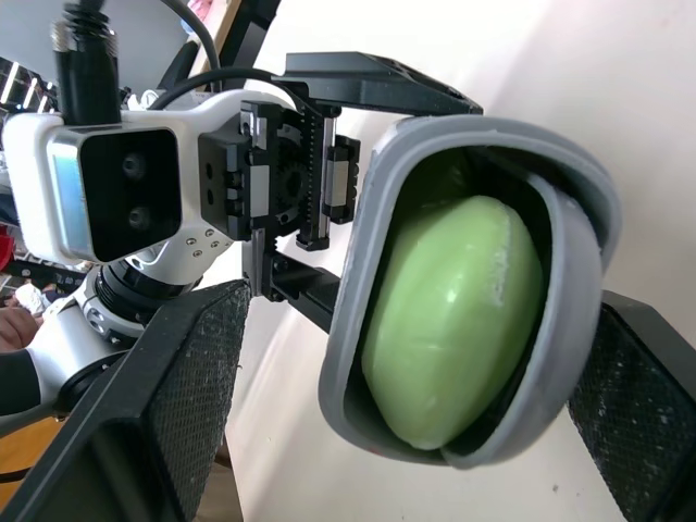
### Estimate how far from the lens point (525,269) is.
6.3 cm

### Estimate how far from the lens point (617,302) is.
7.1 cm

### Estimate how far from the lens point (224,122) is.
16.9 cm

